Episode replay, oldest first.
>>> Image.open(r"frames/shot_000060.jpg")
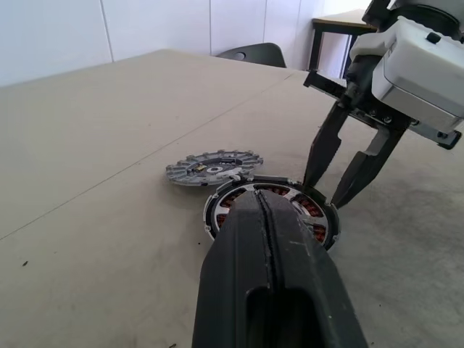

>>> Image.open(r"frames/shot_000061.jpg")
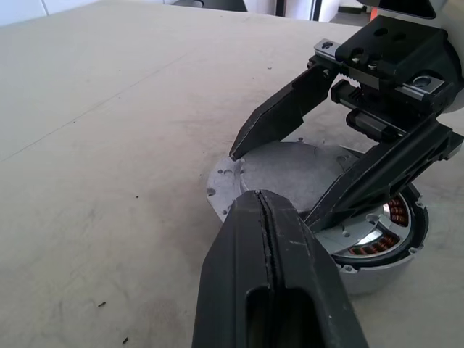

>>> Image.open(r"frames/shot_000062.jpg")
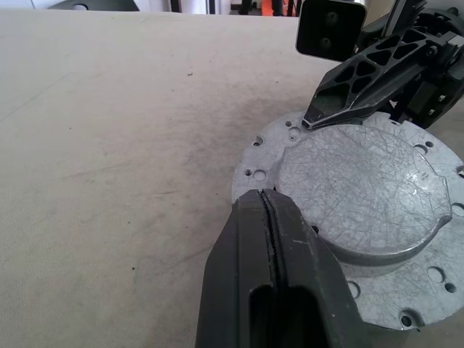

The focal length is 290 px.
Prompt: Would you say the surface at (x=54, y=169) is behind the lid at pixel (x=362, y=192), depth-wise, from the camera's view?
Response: yes

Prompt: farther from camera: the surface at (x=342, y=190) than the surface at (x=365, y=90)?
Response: no

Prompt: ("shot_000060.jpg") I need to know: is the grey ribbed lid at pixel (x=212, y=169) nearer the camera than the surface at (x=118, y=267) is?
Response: no

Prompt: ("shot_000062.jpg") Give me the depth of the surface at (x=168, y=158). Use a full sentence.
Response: The camera sees the surface at (x=168, y=158) at a depth of 180 millimetres.

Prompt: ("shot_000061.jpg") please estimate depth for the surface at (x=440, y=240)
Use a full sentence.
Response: The surface at (x=440, y=240) lies at roughly 161 millimetres from the camera.

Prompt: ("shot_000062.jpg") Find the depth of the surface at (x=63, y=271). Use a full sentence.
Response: From the look of it, the surface at (x=63, y=271) is 119 millimetres from the camera.

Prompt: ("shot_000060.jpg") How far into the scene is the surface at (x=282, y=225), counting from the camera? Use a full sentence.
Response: The distance between the lens and the surface at (x=282, y=225) is 71 millimetres.

